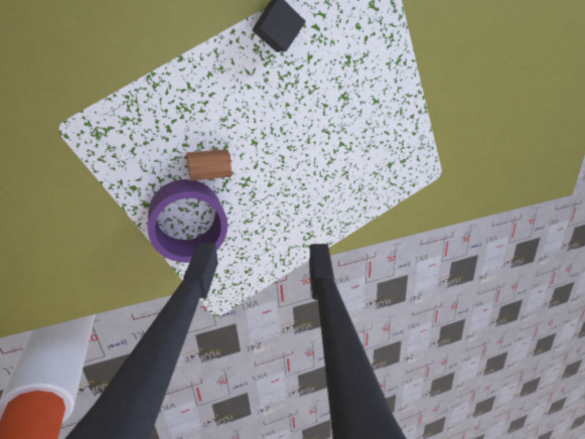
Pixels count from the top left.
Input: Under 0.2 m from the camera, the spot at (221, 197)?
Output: nope
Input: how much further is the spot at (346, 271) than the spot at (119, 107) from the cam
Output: 1.034 m
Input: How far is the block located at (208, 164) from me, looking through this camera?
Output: 0.406 m
